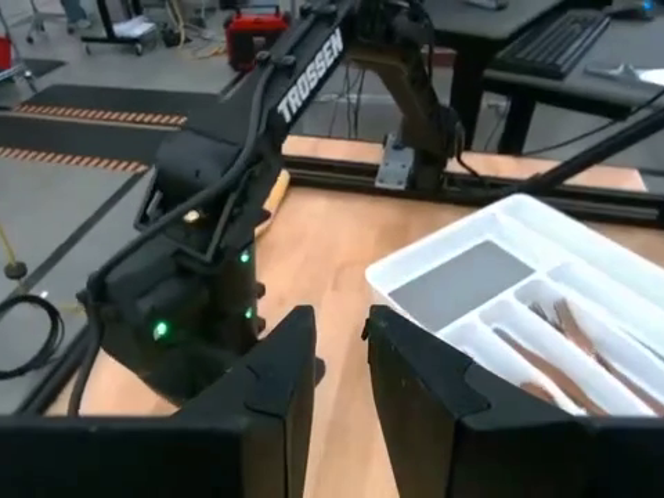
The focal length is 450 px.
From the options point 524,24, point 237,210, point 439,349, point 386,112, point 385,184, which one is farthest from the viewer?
point 386,112

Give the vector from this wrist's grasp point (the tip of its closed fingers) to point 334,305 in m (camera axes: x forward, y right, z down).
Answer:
(0.478, -0.001, 0.053)

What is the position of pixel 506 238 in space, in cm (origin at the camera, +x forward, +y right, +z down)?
(67.3, 25.5, -1.5)

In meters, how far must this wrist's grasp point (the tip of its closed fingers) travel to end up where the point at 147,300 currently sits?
0.20

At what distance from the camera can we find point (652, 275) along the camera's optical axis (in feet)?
1.89

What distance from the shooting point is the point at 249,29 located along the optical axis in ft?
10.69

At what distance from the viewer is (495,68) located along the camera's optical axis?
104.6 cm

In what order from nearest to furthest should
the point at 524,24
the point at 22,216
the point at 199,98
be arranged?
the point at 524,24, the point at 22,216, the point at 199,98

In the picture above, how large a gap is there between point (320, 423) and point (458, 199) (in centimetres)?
44.6

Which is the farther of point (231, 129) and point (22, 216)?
point (22, 216)

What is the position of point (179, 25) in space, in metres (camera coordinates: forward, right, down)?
(3.979, -1.391, -2.031)

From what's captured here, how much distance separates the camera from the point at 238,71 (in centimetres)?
345.9

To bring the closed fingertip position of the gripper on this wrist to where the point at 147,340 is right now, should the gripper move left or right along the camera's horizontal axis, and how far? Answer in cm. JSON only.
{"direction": "left", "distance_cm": 12.0}

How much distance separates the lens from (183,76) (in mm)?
3403

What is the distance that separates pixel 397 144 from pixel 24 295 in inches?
54.78

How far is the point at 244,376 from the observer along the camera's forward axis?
0.07 meters

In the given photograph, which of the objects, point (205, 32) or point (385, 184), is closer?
point (385, 184)

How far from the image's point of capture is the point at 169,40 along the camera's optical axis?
3948mm

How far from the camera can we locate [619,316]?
558 millimetres

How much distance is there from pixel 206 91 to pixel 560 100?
2717mm

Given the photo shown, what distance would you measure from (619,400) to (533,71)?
2.579ft

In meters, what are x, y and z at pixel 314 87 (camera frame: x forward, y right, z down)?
(0.361, -0.014, -0.130)

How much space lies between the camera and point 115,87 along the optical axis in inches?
128.10

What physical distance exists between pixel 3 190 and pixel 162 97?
1.27 m

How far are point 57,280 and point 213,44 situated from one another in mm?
2913

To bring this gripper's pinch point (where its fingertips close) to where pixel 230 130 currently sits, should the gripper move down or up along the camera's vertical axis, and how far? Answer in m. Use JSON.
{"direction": "up", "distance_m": 0.102}
